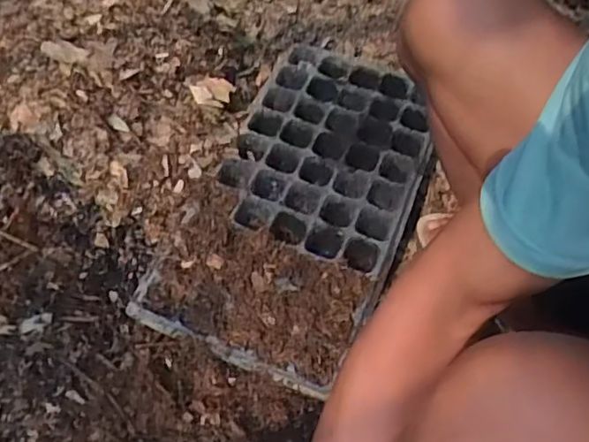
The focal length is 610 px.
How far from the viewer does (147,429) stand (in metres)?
0.67

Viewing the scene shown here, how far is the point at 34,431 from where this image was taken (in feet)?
2.01

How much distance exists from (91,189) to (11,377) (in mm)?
256

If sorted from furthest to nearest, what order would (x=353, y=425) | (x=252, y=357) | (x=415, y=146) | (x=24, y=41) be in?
(x=415, y=146) → (x=24, y=41) → (x=252, y=357) → (x=353, y=425)

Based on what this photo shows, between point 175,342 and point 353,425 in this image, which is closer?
point 353,425

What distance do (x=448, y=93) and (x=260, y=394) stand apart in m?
0.43

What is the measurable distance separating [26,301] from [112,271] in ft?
0.36

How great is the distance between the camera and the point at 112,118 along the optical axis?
798 mm

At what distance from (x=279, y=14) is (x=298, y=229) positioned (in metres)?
0.39

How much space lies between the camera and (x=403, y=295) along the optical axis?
44.5 centimetres

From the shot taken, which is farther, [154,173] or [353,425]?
[154,173]

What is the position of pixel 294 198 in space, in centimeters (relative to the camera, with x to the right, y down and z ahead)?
(0.0, -3.2, 86.9)

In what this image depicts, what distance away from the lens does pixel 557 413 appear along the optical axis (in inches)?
10.34

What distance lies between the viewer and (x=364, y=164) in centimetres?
87.8

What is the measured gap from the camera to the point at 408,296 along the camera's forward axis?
1.452 ft

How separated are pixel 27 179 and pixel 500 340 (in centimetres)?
62.7

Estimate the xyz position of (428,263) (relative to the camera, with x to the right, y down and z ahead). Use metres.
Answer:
(0.097, 0.031, 0.441)

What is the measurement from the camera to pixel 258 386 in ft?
2.46

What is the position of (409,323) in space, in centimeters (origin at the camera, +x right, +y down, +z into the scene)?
(8.2, 7.4, 43.9)

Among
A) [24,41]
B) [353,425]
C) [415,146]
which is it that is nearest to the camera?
[353,425]

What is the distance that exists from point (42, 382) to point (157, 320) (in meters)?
0.15

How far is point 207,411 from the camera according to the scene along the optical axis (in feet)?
2.34
